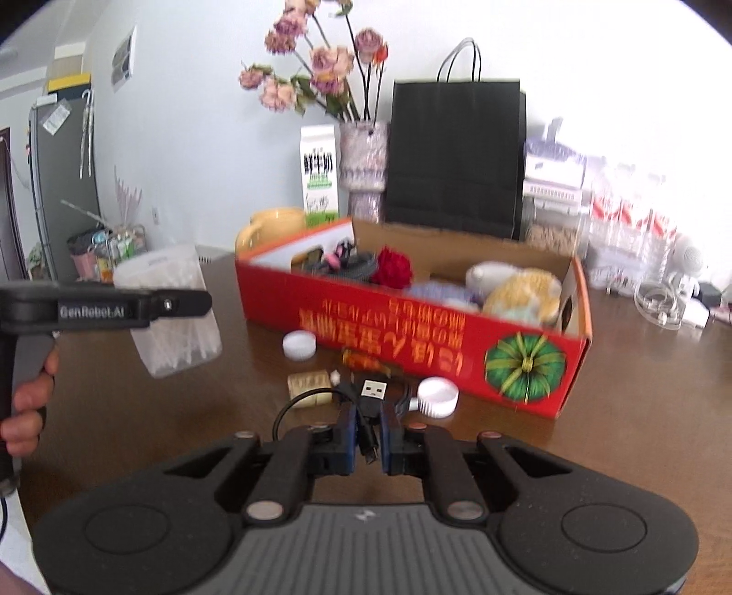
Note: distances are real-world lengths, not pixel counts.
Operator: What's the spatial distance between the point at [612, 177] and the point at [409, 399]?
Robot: about 22.3 inches
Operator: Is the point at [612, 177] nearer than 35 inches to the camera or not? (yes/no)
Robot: yes
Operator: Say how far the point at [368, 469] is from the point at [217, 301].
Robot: about 12.4 inches
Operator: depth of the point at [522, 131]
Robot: about 17.8 inches
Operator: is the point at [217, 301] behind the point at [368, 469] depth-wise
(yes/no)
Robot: yes
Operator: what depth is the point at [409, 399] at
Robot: about 9.4 inches
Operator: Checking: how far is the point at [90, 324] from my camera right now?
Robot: about 4.6 inches
